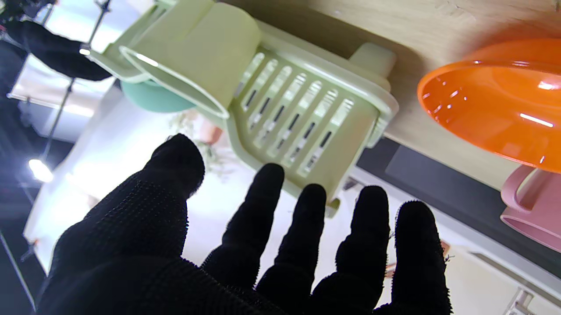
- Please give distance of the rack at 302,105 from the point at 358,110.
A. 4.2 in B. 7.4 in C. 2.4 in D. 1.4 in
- C.
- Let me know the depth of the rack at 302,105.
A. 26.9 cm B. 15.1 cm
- A.
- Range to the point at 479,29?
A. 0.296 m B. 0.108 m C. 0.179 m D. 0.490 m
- C.
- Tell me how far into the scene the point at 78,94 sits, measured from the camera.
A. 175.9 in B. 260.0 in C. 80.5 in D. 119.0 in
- C.
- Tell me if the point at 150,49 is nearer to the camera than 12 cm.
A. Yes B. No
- B.
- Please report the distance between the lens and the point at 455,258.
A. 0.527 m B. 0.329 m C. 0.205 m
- A.
